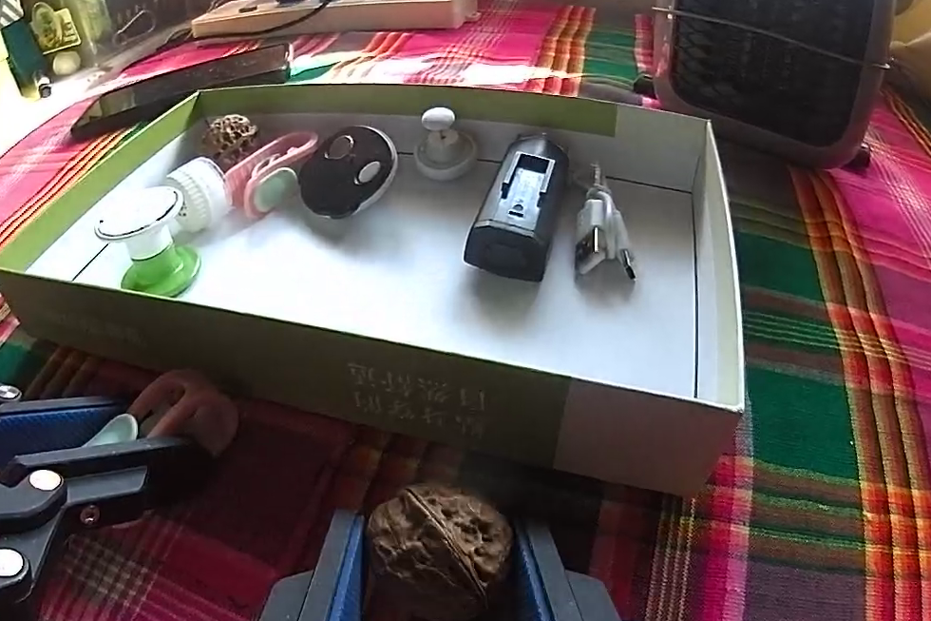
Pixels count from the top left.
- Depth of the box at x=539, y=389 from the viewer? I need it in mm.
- 120 mm
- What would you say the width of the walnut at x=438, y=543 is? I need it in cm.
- 2.9 cm
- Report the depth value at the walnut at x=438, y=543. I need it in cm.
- 10.7 cm
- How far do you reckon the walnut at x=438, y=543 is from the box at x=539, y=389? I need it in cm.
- 3.8 cm
